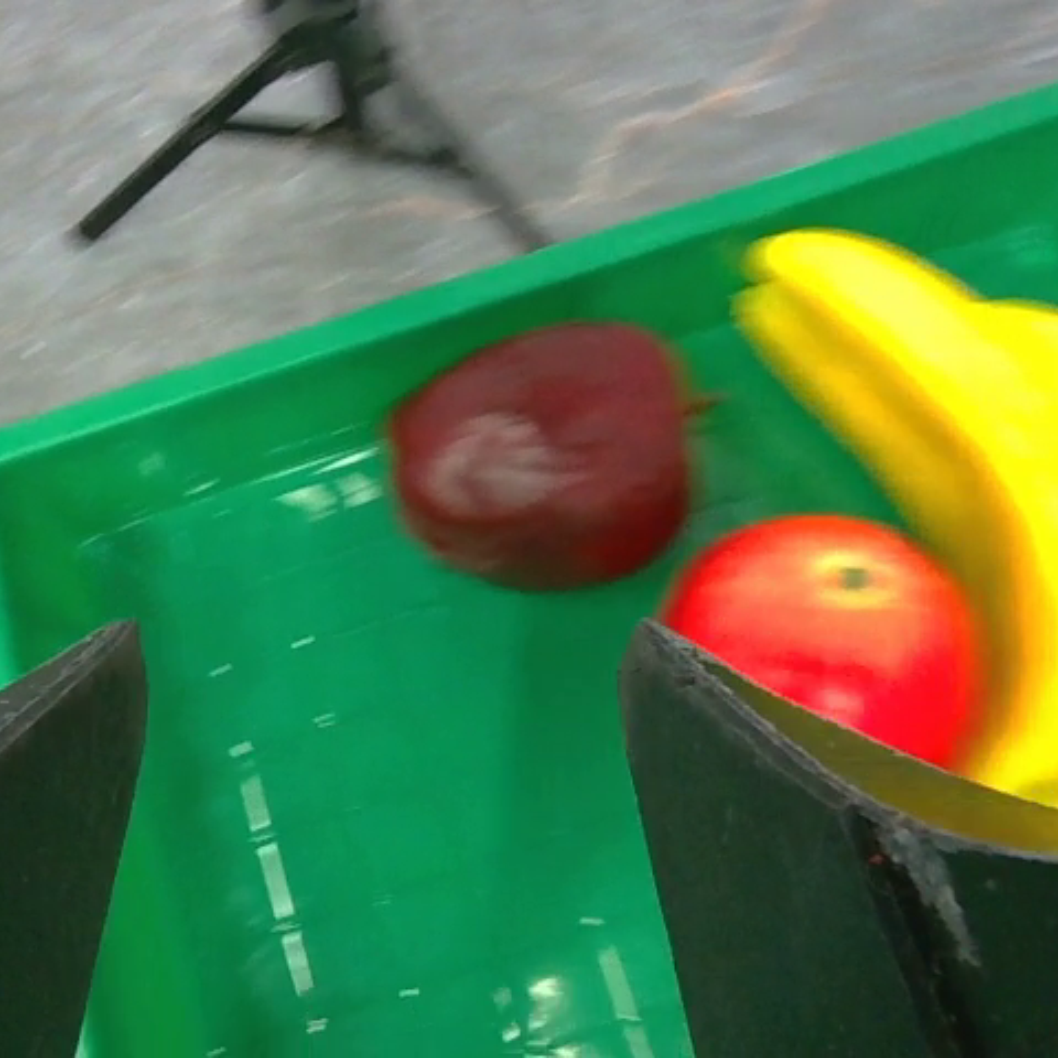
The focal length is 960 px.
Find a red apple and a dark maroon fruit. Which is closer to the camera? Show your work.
Red apple: at (829, 629), depth: about 21.1 cm
Dark maroon fruit: at (543, 452), depth: about 24.1 cm
Comparison: 21.1 < 24.1
Answer: red apple
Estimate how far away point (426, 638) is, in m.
0.291
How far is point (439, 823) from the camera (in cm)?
27.6
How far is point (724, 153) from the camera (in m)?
0.343
